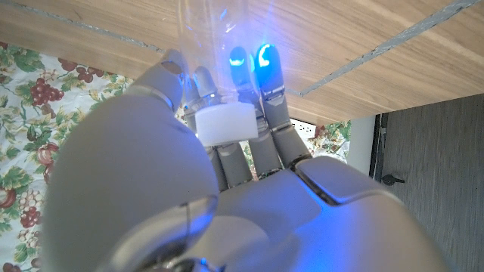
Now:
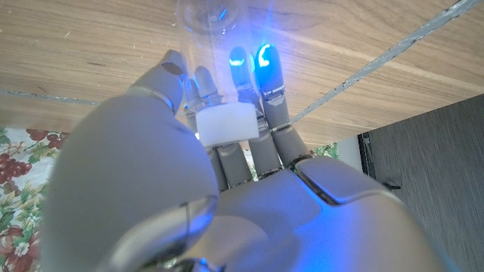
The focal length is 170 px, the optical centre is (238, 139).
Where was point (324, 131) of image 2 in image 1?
[341, 104]
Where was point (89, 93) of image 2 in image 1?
[120, 26]
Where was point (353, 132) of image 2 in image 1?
[371, 111]
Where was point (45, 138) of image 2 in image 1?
[75, 70]
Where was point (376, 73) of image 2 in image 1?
[410, 43]
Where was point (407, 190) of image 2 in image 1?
[411, 185]
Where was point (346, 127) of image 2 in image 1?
[365, 104]
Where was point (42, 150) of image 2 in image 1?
[73, 81]
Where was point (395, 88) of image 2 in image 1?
[426, 65]
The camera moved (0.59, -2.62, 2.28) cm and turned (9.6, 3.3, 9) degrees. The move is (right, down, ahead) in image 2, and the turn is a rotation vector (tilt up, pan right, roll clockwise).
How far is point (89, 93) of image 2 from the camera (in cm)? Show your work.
Match in image 1: (120, 26)
Lens distortion: small, but non-square pixels can throw off triangulation
Estimated depth ≈ 30.8 cm
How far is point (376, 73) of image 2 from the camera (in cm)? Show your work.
Match in image 1: (410, 43)
Lens distortion: small, but non-square pixels can throw off triangulation
Estimated depth ≈ 23.2 cm
